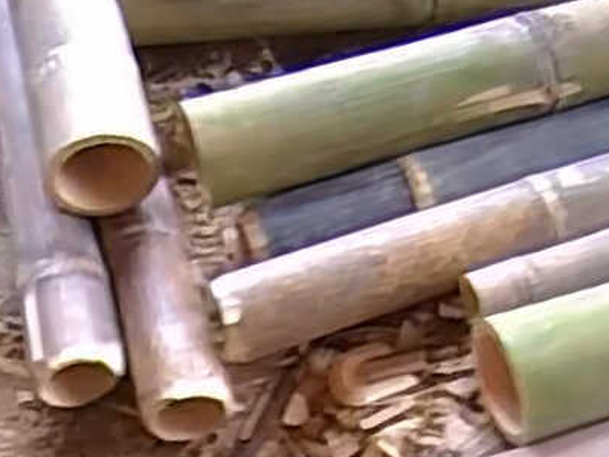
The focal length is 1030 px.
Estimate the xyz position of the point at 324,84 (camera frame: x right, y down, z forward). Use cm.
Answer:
(1.4, -9.9, 71.0)

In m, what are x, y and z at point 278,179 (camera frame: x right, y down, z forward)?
(-0.018, -0.034, 0.710)

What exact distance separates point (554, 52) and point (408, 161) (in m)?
0.132

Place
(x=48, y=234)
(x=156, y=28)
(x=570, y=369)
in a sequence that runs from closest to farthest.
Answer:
(x=570, y=369) < (x=48, y=234) < (x=156, y=28)

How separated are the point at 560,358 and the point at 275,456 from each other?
209 mm

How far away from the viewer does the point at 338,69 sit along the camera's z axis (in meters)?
0.719

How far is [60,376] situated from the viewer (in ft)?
2.111

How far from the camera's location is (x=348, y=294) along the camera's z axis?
0.657 m

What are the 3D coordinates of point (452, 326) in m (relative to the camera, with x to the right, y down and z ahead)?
(0.100, 0.066, 0.699)

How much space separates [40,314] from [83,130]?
118 mm

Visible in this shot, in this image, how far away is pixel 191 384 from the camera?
2.092ft

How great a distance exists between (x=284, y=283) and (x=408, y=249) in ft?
0.272

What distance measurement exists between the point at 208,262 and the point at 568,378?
307 mm

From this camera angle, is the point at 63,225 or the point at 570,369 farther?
the point at 63,225

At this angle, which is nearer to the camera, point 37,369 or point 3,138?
point 37,369

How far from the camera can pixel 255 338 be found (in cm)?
64.5

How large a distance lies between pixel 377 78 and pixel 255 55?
0.217 m

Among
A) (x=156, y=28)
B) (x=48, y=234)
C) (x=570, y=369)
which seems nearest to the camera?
(x=570, y=369)

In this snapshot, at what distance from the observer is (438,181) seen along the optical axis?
2.369ft

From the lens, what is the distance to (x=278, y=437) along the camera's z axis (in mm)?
682

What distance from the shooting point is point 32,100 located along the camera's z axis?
73.5cm

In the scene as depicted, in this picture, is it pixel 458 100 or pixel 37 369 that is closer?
pixel 37 369

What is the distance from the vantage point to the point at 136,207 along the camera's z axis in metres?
0.717
